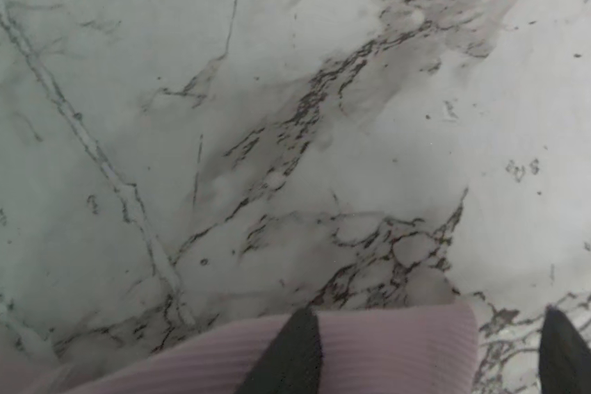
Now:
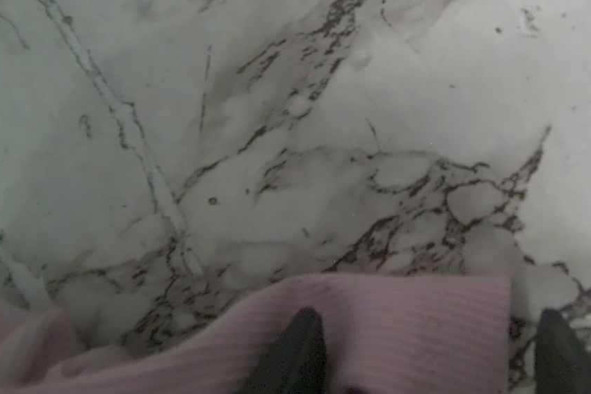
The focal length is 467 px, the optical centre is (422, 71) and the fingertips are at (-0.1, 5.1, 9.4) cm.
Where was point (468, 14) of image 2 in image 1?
[405, 105]
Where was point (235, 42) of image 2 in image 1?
[223, 131]
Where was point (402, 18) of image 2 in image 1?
[355, 109]
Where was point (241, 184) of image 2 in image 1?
[228, 246]
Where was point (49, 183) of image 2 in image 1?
[57, 255]
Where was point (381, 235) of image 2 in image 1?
[342, 280]
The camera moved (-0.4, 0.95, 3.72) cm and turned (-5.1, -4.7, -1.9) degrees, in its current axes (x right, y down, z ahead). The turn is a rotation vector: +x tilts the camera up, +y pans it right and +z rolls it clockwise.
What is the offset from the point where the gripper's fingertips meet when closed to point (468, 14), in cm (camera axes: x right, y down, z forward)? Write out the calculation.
In image 1: (405, 105)
Lens distortion: small, but non-square pixels can throw off triangulation
Estimated depth ~ 10.9 cm
Right of the camera = (x - centre x) * depth / focal length = (468 - 422) * 10.9 / 467 = 1.1 cm
Down from the camera = (y - centre y) * depth / focal length = (14 - 71) * 10.9 / 467 = -1.3 cm
From the fingertips = (right, down, depth) - fingertips = (1.1, -1.3, 10.9) - (-0.1, 5.1, 9.4) = (1.2, -6.4, 1.5) cm
Is that point where the fingertips would close? no
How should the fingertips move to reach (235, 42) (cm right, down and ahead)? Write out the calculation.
In image 1: (223, 131)
Lens distortion: small, but non-square pixels can throw off triangulation
Estimated depth ~ 12.1 cm
Right of the camera = (x - centre x) * depth / focal length = (235 - 422) * 12.1 / 467 = -4.8 cm
Down from the camera = (y - centre y) * depth / focal length = (42 - 71) * 12.1 / 467 = -0.8 cm
From the fingertips = (right, down, depth) - fingertips = (-4.8, -0.8, 12.1) - (-0.1, 5.1, 9.4) = (-4.7, -5.9, 2.7) cm
Is that point where the fingertips would close? no
